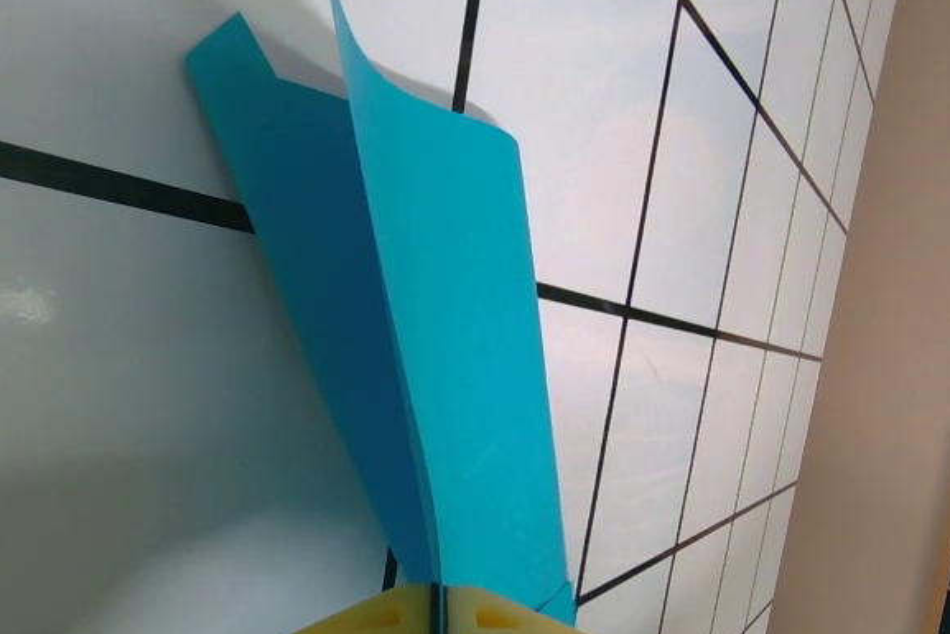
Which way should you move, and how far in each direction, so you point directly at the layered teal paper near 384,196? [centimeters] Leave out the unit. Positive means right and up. [-1.0, 5.1]
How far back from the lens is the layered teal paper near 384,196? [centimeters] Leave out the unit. 11.2
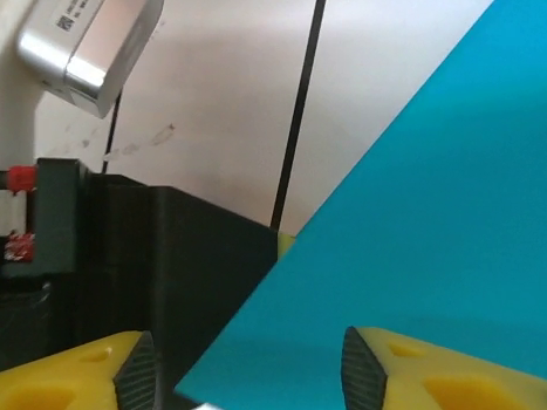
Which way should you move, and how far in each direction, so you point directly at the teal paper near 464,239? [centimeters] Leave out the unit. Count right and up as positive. [6.1, 0.1]
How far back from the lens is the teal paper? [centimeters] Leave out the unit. 12.9
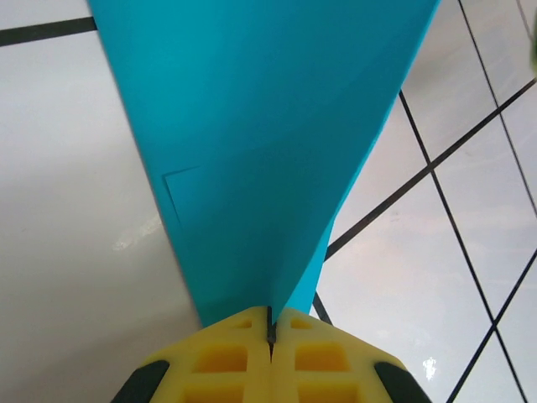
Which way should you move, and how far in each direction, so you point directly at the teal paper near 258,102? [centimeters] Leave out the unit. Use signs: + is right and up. [-0.5, 5.1]
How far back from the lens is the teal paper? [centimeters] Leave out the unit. 12.3
